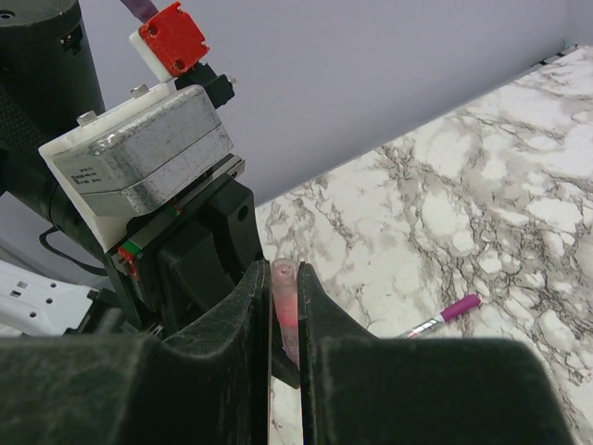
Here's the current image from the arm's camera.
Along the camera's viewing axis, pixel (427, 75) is 61.4 centimetres out.
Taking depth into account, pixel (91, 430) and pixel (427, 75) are 68.6 centimetres apart.
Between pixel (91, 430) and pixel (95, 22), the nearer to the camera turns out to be pixel (91, 430).
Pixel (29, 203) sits 19.4 centimetres from the camera.
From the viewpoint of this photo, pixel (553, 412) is 3.1 centimetres away.
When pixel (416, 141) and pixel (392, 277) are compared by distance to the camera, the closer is pixel (392, 277).
